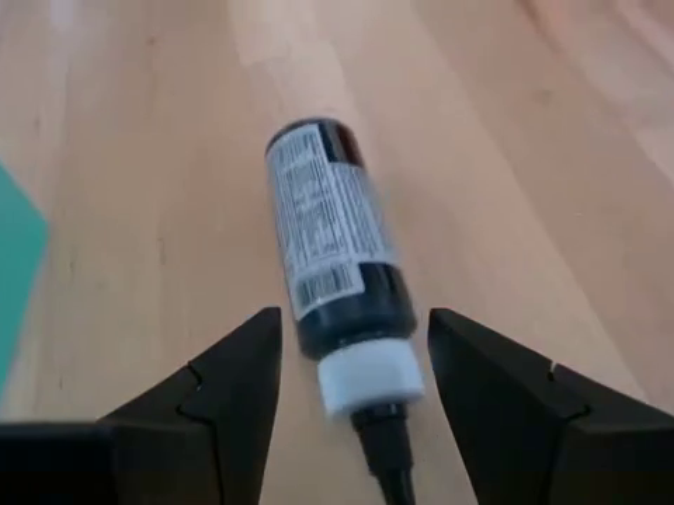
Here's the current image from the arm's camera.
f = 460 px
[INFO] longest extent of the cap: 1 inch
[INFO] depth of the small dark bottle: 5 inches
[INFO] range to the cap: 4 inches
